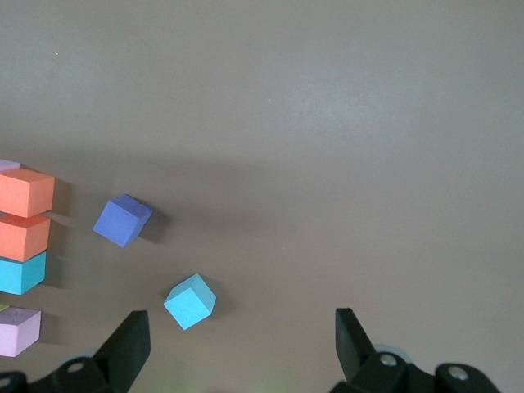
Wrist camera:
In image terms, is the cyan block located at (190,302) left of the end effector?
Yes.

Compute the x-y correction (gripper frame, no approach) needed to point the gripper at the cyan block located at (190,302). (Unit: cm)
It's 11.1 cm to the left and 16.2 cm down in the gripper's frame.

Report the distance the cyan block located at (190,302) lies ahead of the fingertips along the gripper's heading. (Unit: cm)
About 36.0 cm along the axis.

